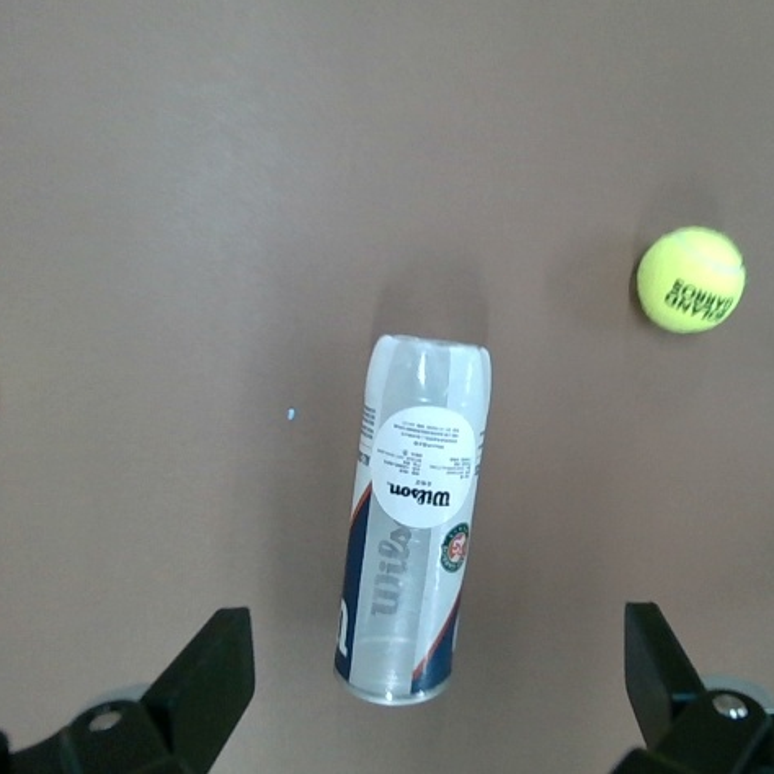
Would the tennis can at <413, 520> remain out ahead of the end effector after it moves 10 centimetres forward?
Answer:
Yes.
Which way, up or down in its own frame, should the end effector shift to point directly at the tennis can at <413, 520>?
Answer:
Down.
